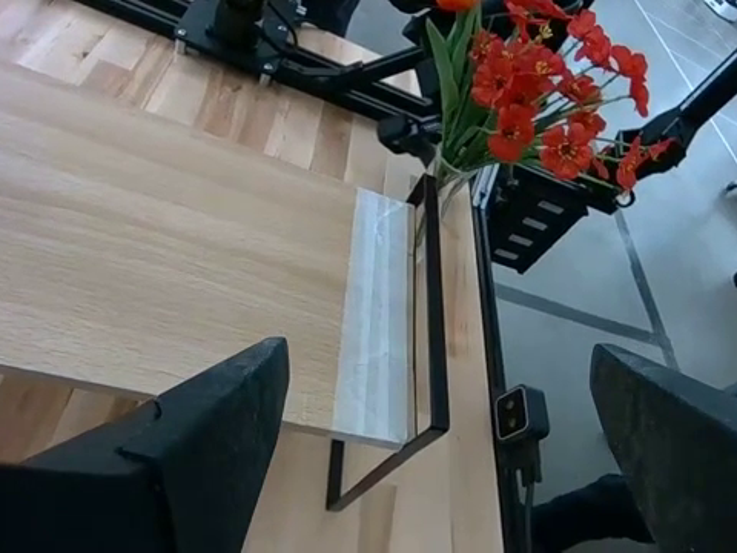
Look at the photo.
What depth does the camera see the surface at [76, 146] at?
0.308 meters
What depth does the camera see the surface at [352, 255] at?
0.348 meters
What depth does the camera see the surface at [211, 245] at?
0.309 meters
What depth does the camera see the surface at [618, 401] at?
0.096 meters
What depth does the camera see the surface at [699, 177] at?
3.443 meters
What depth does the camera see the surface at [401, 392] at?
0.297 meters
